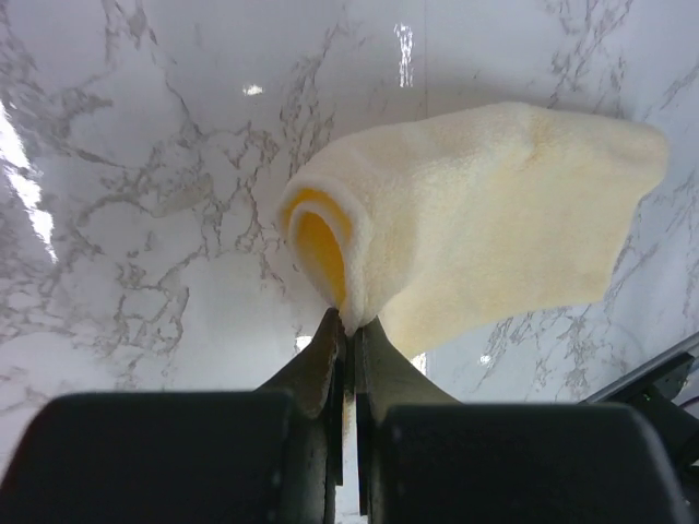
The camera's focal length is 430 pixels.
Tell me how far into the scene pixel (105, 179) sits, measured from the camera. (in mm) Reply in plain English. Approximately 150 mm.
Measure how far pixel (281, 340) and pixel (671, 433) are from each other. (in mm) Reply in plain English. Looks like 428 mm.
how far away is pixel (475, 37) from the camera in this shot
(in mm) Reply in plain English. Pixel (475, 37) sits about 193 mm away.
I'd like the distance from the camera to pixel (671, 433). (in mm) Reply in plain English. It's 422 mm away.
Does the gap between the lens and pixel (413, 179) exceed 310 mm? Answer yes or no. No
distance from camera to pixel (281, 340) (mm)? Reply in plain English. 217 mm.
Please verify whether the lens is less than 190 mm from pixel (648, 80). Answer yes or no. No
